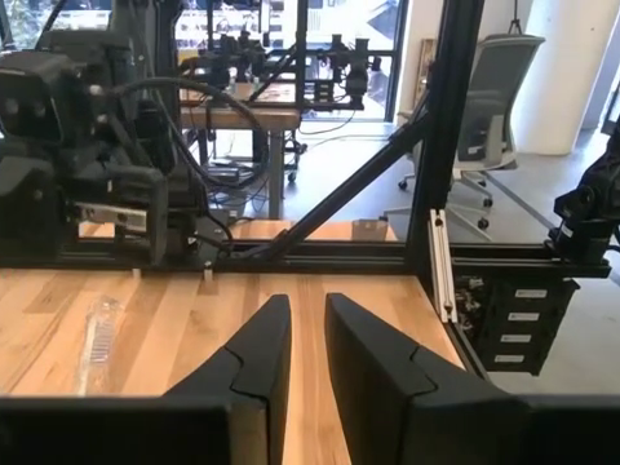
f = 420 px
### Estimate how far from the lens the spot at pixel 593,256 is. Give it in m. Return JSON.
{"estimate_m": 0.639}

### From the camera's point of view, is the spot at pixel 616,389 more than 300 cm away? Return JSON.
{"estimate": false}

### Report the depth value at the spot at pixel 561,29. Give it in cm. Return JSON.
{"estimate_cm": 355.7}

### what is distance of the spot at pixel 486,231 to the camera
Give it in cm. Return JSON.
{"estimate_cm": 260.8}

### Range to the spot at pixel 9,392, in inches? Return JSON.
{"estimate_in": 15.4}

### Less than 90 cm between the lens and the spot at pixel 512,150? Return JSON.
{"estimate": false}

